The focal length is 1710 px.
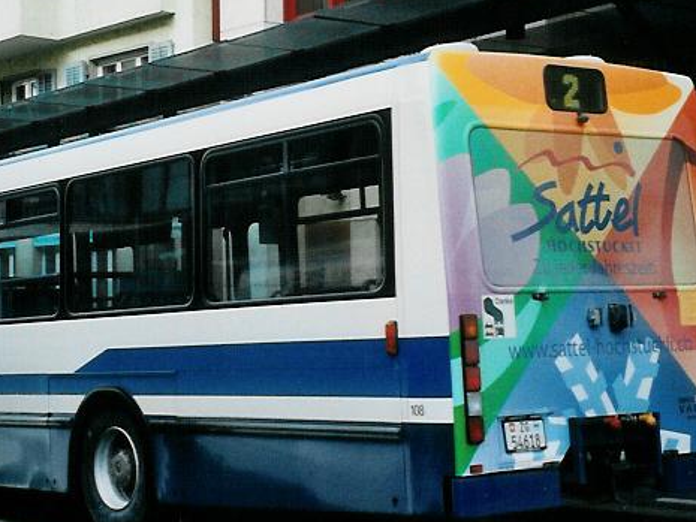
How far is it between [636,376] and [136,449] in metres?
3.54

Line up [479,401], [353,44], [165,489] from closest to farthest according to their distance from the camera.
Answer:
[479,401], [165,489], [353,44]

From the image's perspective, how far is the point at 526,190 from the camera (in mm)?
9540

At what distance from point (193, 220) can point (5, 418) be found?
3.05 meters

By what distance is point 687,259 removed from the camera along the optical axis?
33.8 ft

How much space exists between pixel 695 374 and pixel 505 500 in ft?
5.84

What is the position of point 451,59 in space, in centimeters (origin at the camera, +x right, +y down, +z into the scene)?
(56, -110, 938)

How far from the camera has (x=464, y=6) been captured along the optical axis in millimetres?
14901

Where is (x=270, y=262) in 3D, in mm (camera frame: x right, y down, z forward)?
(-471, 9, 10354)

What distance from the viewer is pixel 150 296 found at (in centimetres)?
1140

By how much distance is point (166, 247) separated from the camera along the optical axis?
36.8 feet

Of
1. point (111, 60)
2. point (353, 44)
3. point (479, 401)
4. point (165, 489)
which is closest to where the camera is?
point (479, 401)

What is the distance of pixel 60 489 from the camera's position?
1242cm

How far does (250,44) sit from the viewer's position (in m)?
16.8

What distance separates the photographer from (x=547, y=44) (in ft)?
55.5

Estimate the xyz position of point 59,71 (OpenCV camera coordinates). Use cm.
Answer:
(-478, -315, 2810)

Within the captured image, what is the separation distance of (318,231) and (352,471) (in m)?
1.40

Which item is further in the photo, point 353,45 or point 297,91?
point 353,45

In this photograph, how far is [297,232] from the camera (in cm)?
1011

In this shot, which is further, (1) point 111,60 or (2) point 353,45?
(1) point 111,60

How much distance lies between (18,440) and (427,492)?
15.8 feet

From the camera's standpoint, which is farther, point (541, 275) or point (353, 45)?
point (353, 45)

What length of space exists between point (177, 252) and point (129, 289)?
71 centimetres
